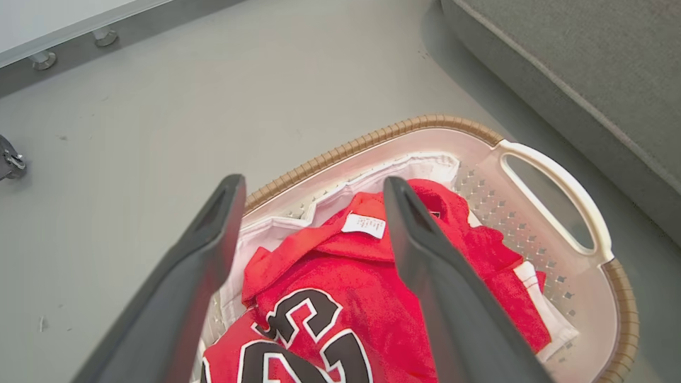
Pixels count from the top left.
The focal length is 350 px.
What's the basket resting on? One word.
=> Floor
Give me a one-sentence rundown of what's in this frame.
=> A two-finger gripper is over a pale plastic basket with a brown rim, holding red and white clothes, on a grey floor.
Range to the clothing at <339, 321> (cm)? A rough figure will do.
=> 22 centimeters
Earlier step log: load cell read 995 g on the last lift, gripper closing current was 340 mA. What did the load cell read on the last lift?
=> 995 g
